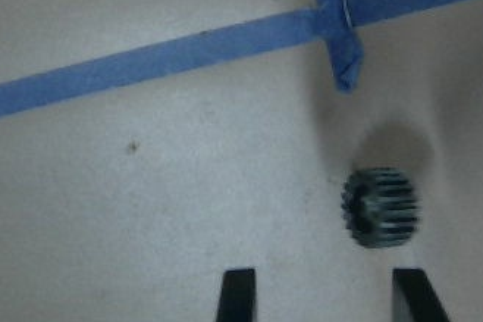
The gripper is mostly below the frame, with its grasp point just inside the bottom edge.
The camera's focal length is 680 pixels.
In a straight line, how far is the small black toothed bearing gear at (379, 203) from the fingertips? 4.2 cm in a straight line.
